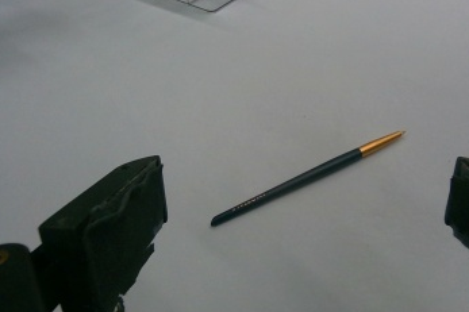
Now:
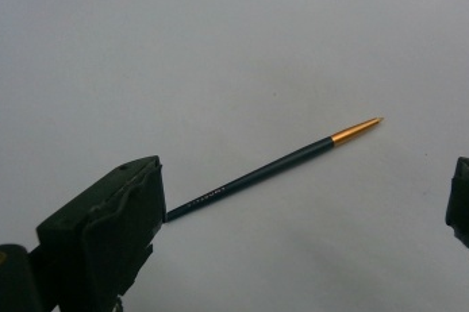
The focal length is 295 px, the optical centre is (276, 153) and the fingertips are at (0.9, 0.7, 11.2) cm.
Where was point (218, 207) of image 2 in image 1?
[260, 212]
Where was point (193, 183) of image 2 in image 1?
[236, 191]
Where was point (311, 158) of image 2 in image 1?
[341, 168]
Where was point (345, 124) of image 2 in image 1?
[371, 138]
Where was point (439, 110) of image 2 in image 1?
[456, 123]
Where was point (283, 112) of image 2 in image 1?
[313, 130]
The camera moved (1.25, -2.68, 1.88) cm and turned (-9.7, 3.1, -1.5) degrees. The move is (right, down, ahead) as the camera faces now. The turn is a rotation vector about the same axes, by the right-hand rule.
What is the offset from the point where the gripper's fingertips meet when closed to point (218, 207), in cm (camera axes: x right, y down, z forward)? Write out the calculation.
Same point in image 1: (260, 212)
Lens distortion: small
With the camera's turn undone = (260, 212) rotated by (9.7, -3.1, 1.5) degrees = (243, 161)
Shift in y = 161 − 207 = -46 px
Pixels from centre = 161 − 153 = 8 px
Depth = (focal length × move down − pixels from centre × move ahead) / shift = (295 × (-2.68) − 8 × 1.88) / (-46) = (-790.6 − 15.04) / (-46) = -805.64 / (-46) = 17.5 cm
Right of the camera = (x − centre x) × depth / focal length = (218 − 276) × 17.5 / 295 = -3.4 cm
Down from the camera = (y − centre y) × depth / focal length = (207 − 153) × 17.5 / 295 = 3.2 cm
From the fingertips = (right, down, depth) − fingertips = (-3.4, 3.2, 17.5) − (0.9, 0.7, 11.2) = (-4.3, 2.5, 6.3) cm
Is that point where the fingertips would close? no
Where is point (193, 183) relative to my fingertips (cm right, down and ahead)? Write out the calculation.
Same point in image 1: (236, 191)
Lens distortion: small
With the camera's turn undone = (236, 191) rotated by (9.7, -3.1, 1.5) degrees = (220, 140)
Shift in y = 140 − 183 = -43 px
Pixels from centre = 140 − 153 = -13 px
Depth = (focal length × move down − pixels from centre × move ahead) / shift = (295 × (-2.68) − (-13) × 1.88) / (-43) = (-790.6 − (-24.44)) / (-43) = -766.16 / (-43) = 17.8 cm
Right of the camera = (x − centre x) × depth / focal length = (193 − 276) × 17.8 / 295 = -5.0 cm
Down from the camera = (y − centre y) × depth / focal length = (183 − 153) × 17.8 / 295 = 1.8 cm
From the fingertips = (right, down, depth) − fingertips = (-5.0, 1.8, 17.8) − (0.9, 0.7, 11.2) = (-5.9, 1.1, 6.6) cm
Is that point where the fingertips would close? no
